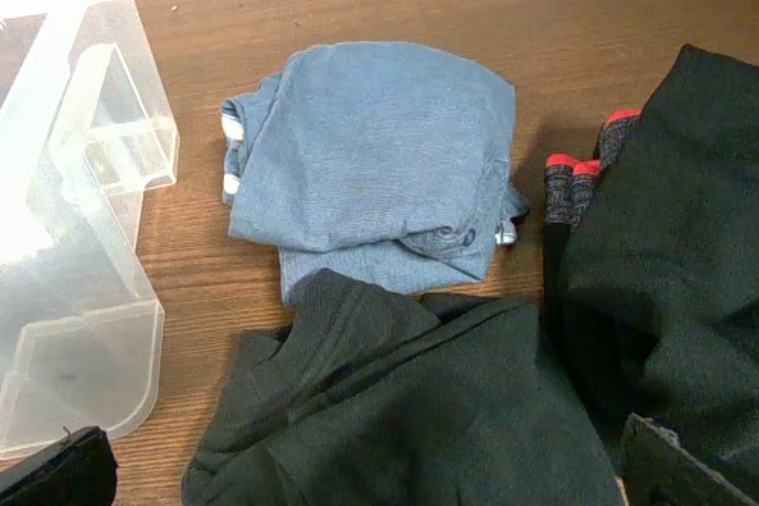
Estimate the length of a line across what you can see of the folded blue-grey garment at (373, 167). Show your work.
Actual size ≈ 15.6 cm
Edges: (224, 183), (509, 154)
Apparent size = √((509 - 224)² + (183 - 154)²) = 286 px
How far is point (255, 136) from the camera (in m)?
0.260
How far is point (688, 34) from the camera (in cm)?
37.2
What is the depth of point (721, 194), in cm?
19.6
